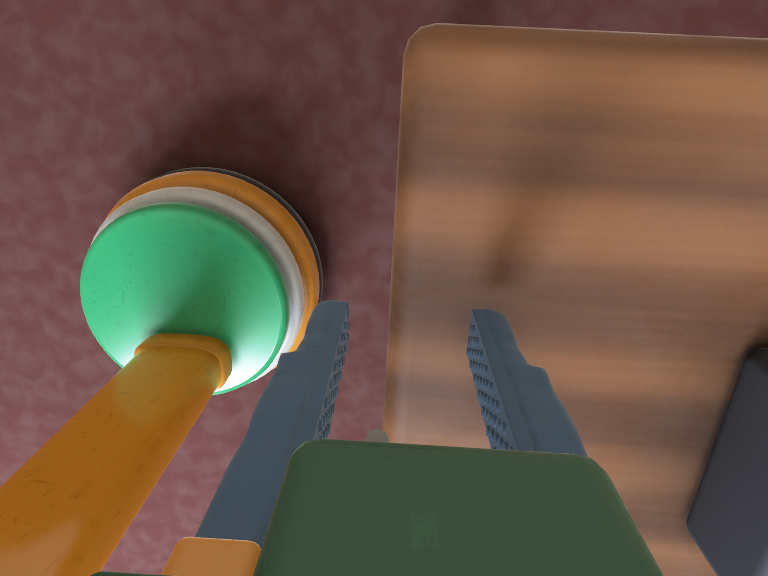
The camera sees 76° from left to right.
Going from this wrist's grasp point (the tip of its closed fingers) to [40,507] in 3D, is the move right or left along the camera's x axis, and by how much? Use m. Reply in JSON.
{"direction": "left", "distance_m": 0.355}

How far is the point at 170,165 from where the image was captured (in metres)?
0.94

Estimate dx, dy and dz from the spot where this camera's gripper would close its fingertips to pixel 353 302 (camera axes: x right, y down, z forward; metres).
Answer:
(-0.072, 0.017, 0.863)

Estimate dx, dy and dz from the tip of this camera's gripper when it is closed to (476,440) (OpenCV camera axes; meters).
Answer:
(0.029, 0.049, 0.034)

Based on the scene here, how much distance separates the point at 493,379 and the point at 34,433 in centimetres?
140.9

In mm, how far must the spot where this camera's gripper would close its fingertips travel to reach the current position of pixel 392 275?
26

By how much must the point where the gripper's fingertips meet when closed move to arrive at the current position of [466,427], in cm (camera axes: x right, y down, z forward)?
(2.5, 4.3, 3.2)

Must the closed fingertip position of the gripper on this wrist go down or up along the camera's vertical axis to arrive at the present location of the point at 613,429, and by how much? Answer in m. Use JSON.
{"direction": "down", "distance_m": 0.043}

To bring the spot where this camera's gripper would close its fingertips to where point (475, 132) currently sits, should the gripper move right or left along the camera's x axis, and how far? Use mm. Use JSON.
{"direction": "right", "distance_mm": 21}

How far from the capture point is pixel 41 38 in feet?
2.85

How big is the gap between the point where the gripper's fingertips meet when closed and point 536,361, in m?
0.06

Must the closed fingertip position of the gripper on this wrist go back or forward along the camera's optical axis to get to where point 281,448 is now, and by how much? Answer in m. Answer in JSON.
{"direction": "back", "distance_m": 0.074}

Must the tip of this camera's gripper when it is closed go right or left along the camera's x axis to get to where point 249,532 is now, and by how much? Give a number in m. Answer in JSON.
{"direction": "left", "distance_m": 0.029}

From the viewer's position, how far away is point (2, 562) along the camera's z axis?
0.44 m

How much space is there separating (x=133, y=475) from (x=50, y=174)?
685mm

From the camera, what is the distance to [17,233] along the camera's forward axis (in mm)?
1002

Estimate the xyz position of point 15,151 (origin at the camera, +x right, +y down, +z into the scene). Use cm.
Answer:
(-70.3, -26.1, 94.1)

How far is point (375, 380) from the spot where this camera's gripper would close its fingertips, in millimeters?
951

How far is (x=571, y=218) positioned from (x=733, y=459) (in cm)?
11.0

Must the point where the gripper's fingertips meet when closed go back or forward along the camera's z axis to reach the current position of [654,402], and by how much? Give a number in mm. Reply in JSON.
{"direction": "forward", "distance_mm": 24}
